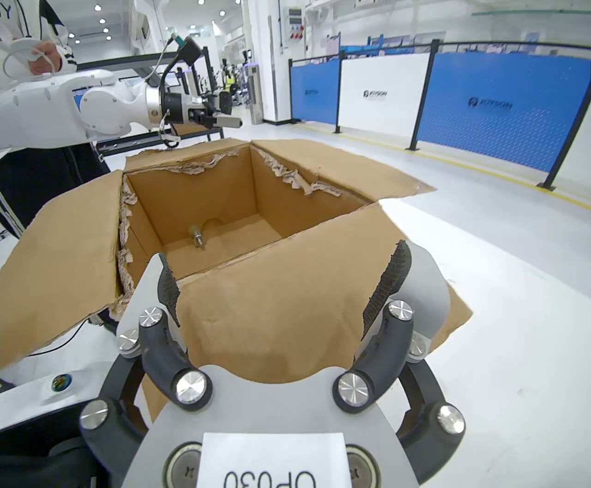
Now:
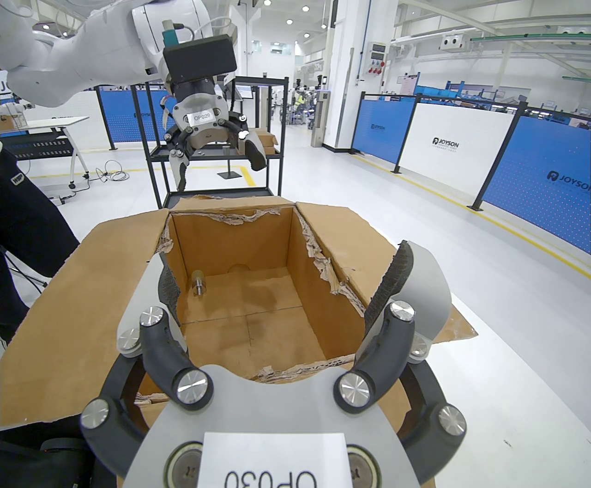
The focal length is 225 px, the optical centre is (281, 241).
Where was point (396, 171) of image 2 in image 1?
[337, 131]
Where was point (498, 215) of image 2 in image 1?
[433, 150]
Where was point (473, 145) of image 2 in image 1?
[399, 90]
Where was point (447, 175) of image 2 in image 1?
[383, 125]
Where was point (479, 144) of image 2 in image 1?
[405, 89]
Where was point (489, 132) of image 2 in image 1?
[410, 75]
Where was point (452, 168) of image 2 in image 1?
[386, 117]
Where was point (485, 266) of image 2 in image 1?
[429, 195]
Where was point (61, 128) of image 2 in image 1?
out of view
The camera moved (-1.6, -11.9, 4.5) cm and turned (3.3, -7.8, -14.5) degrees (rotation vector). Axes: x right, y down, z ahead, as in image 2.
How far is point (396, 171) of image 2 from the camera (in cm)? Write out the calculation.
In image 1: (337, 131)
Lens distortion: small
Without the rotation = (337, 131) rotated by (-3.3, 7.8, 14.5) degrees = (394, 163)
Parallax in y = 163 - 171 = -8 px, too small to triangulate
Depth by eye ≈ 336.9 cm
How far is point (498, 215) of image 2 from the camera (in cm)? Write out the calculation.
In image 1: (433, 150)
Lens distortion: too large to triangulate
Depth by eye ≈ 226.1 cm
